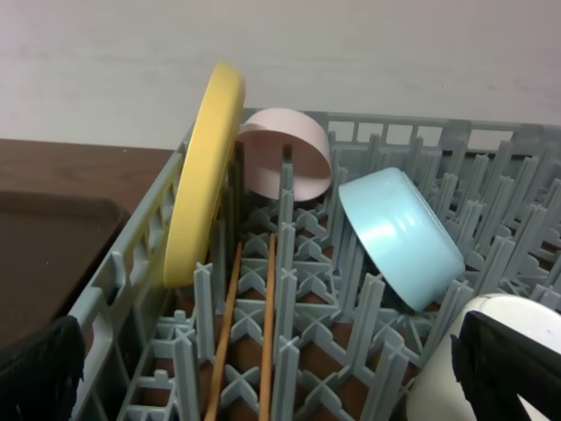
Question: Is the spot at [12, 269] more distant from the camera than 200 mm? (Y/N)
Answer: Y

Question: For the spot at [346, 21] and the spot at [126, 237], whose distance to the camera is larger?
Answer: The spot at [346, 21]

Question: Which is the more faraway one, the spot at [346, 287] or the spot at [378, 74]?
Answer: The spot at [378, 74]

Question: From the spot at [126, 237], how far is the spot at [346, 287], in mm?
Answer: 169 mm

Question: distance from camera to the spot at [54, 110], in mm?
Answer: 590 mm

Question: how far the spot at [54, 110] from the spot at [457, 192]
I need it in mm.
Answer: 617 mm

Question: Along the viewing direction, how far away is the spot at [457, 192], in mm?
Answer: 507 mm

